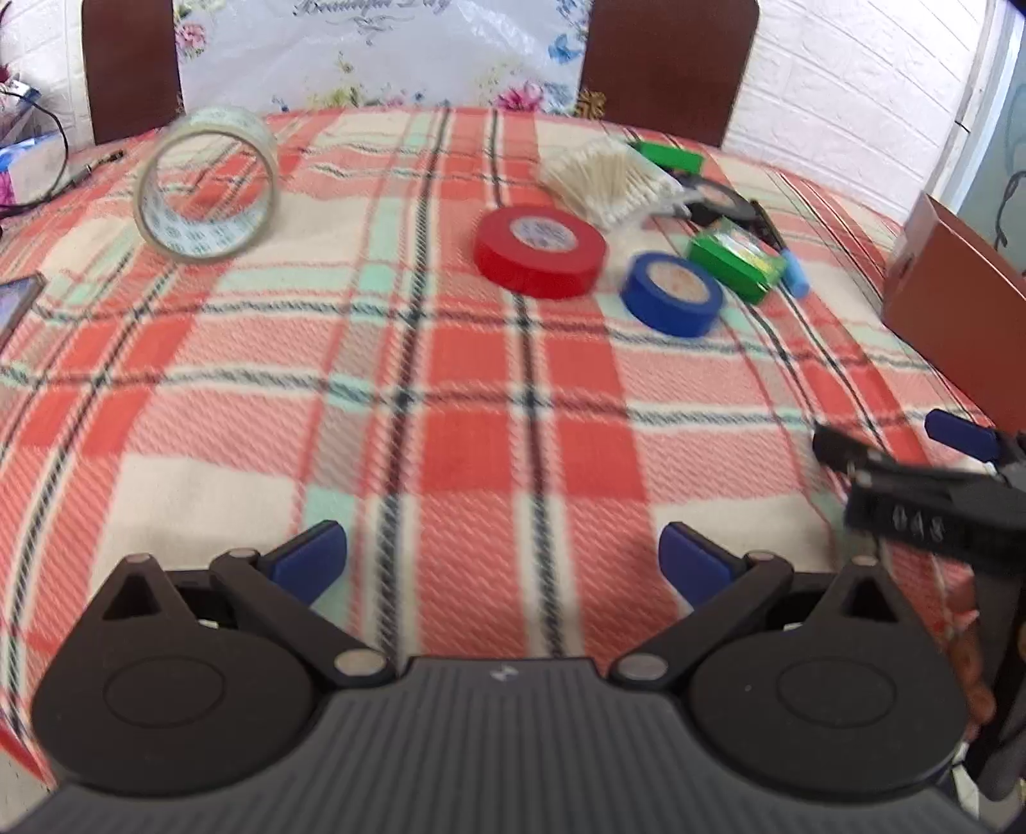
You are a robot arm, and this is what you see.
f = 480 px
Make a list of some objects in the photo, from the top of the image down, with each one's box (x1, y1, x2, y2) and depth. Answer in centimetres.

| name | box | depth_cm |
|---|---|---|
| brown chair | [578, 0, 759, 146] | 43.1 |
| clear tape roll | [133, 106, 278, 263] | 22.6 |
| cotton swab pack | [539, 137, 687, 231] | 29.5 |
| green small box | [630, 141, 705, 174] | 34.3 |
| black round object | [680, 175, 759, 226] | 34.4 |
| red tape roll | [474, 206, 607, 299] | 23.6 |
| green small box | [688, 218, 786, 304] | 27.4 |
| blue tape roll | [621, 253, 724, 337] | 23.2 |

